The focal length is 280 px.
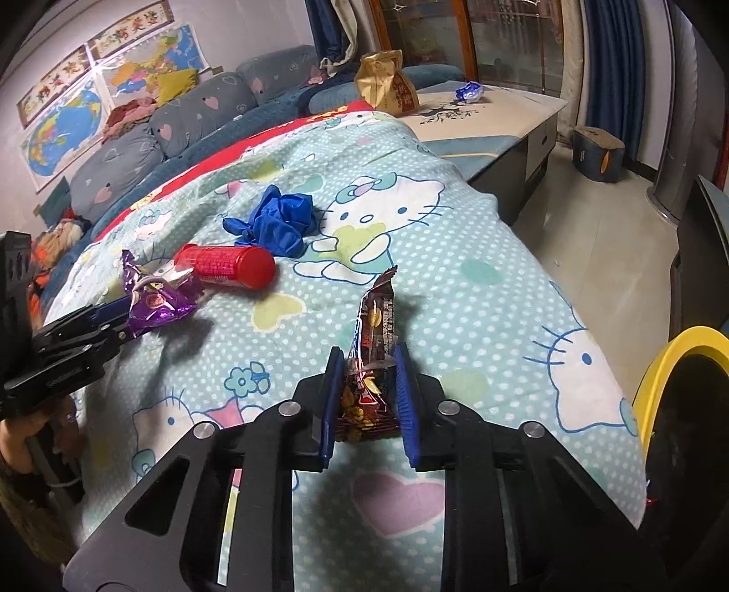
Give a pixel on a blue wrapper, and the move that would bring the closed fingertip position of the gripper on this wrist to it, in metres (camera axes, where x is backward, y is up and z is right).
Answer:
(469, 92), offset (-0.690, 0.789, 0.397)

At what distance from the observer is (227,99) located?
1863 millimetres

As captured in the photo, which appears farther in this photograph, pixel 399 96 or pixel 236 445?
pixel 399 96

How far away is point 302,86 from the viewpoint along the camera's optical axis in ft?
6.911

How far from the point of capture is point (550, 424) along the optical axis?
3.40 inches

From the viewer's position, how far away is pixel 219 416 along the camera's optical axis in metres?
0.121

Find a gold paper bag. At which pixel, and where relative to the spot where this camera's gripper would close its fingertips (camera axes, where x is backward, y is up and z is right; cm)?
[387, 83], offset (-59.6, 70.4, 7.2)

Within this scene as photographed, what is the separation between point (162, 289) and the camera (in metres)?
0.154

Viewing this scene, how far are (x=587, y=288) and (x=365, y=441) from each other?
0.971m

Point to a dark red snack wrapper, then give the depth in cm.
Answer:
(375, 327), 12.1 cm

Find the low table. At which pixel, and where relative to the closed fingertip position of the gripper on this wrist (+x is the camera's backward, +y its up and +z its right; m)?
(509, 114), offset (-0.592, 0.632, 0.491)

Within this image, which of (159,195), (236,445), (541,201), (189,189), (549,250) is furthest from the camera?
(541,201)

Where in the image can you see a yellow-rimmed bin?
(675,345)

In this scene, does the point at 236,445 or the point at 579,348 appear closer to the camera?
the point at 236,445

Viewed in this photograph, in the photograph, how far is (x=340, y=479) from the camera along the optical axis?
0.093 m

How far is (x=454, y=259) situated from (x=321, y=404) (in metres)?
0.108

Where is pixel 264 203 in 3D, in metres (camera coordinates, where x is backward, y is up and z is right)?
(-0.204, 0.068, -0.079)

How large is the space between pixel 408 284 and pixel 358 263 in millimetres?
39

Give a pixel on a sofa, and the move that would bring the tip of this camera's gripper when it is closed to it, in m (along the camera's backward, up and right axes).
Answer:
[182, 123], offset (-1.575, 1.454, -1.546)

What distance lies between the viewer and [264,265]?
173 millimetres

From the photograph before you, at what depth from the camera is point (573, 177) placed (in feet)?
3.629

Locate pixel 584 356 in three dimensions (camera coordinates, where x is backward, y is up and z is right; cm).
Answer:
(-10.4, -3.3, 10.8)

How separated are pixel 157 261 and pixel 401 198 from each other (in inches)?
9.74
